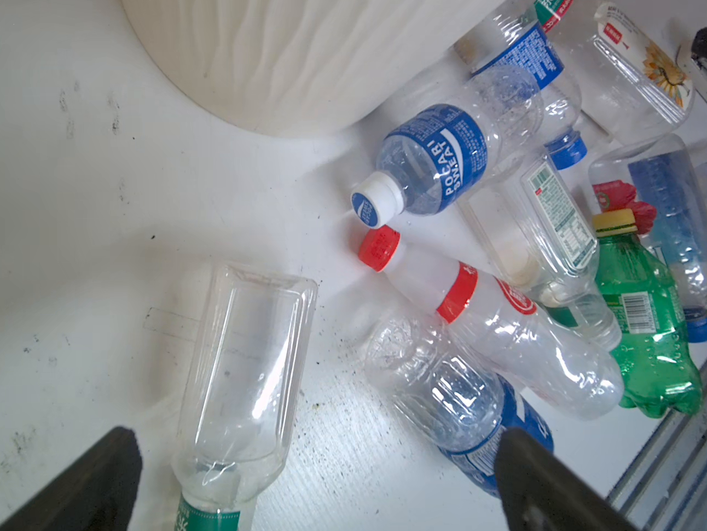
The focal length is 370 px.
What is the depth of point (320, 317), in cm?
25.4
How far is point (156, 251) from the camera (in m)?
0.224
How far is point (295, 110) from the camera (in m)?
0.217
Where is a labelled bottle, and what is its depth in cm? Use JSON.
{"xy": [497, 321], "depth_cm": 24.2}
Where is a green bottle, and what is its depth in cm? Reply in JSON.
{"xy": [635, 283], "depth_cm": 29.9}
